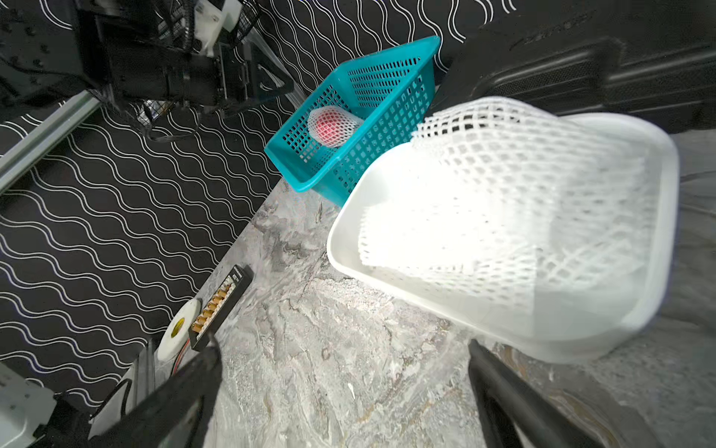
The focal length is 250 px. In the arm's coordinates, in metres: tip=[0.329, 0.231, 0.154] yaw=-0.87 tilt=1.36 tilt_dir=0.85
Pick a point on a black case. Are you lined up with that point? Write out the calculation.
Black case: pixel (622, 56)
Going straight down, the gripper lands at: (467, 437)
Error right in the picture ≈ 0.203 m
Error up in the picture ≈ 0.177 m
Picture right, in the arm's axes = (cos(yaw), sin(yaw)) = (cos(-0.87), sin(-0.87)) = (0.645, -0.764)
Picture up, in the arm's axes = (-sin(yaw), cos(yaw)) = (0.764, 0.645)
Move = error right · picture right + error up · picture up = 0.203 · (0.645, -0.764) + 0.177 · (0.764, 0.645) = (0.266, -0.041) m
Target = tip + move = (0.329, 0.231) + (0.266, -0.041) = (0.595, 0.190) m
Length of the move = √(0.266² + (-0.041)²) = 0.269 m
Lined up (within 0.02 m)? 0.269 ≥ 0.02, so no
